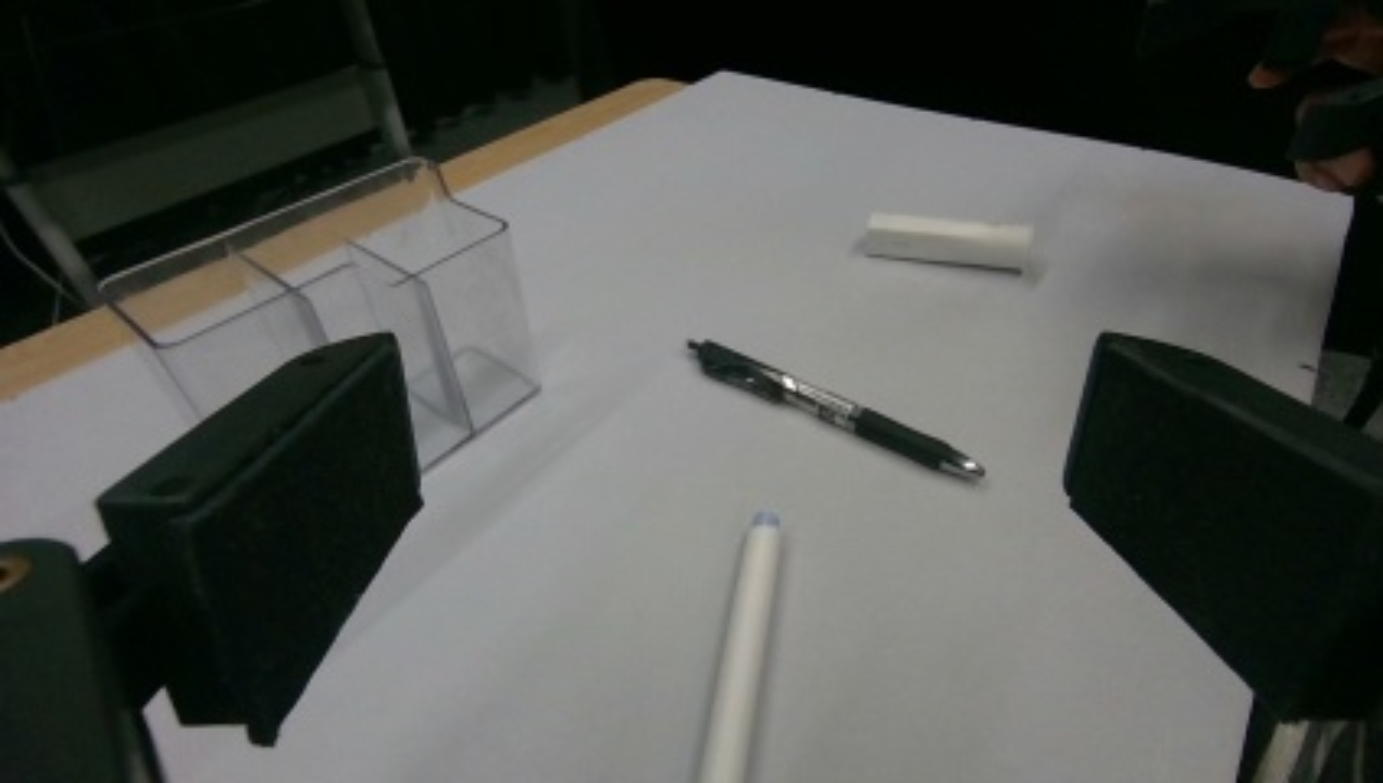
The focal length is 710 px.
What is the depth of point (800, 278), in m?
0.404
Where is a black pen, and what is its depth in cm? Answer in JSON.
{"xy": [729, 367], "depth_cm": 33.5}
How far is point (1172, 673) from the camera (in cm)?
22.1
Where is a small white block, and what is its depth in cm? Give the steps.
Location: (908, 236)
Edge pixels: (870, 234), (1029, 249)
Apparent size = sqrt((1029 - 870)^2 + (249 - 234)^2) = 160 px
Real size: about 8.5 cm
Depth = focal length * real size / apparent size = 710 * 8.5 / 160 = 37.7 cm
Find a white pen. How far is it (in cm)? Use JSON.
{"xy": [751, 611], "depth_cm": 23.2}
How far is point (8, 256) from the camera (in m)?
1.384
